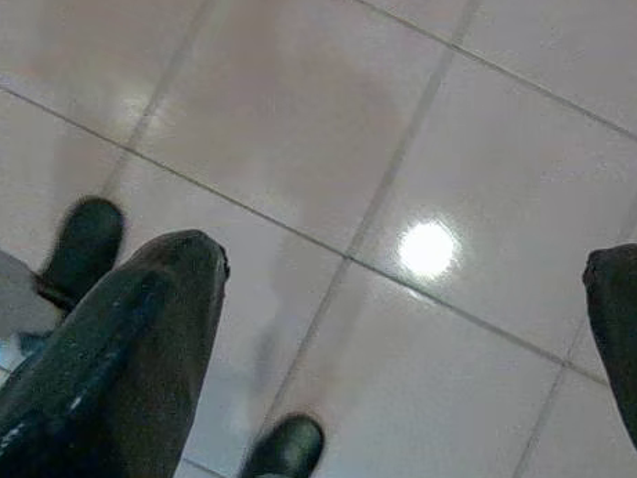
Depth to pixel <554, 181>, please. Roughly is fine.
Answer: About 661 mm
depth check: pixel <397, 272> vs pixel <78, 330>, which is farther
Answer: Pixel <397, 272>
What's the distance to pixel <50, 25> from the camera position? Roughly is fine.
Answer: About 688 mm
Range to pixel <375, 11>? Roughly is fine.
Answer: About 685 mm
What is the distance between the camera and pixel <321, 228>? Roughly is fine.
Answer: About 659 mm
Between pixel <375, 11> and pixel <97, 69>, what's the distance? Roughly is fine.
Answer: About 337 mm
